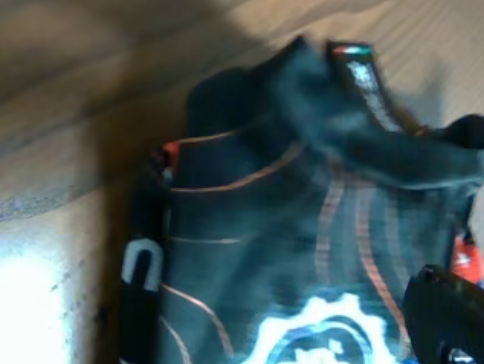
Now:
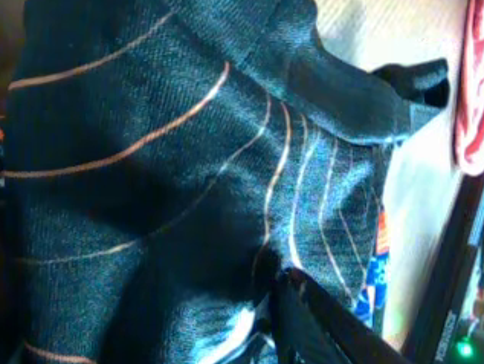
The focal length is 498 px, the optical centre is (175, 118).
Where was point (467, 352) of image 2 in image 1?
out of view
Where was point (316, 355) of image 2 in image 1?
on the gripper
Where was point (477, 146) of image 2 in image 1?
out of view
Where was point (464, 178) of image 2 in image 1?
out of view
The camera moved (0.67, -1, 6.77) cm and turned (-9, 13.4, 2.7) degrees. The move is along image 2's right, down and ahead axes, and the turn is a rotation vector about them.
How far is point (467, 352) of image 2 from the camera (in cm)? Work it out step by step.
Same point in image 1: out of view, so can't triangulate
Depth ≈ 38.4 cm
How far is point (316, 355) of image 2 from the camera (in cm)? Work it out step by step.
Same point in image 1: it moves with the camera, so can't triangulate
Depth ≈ 6.9 cm
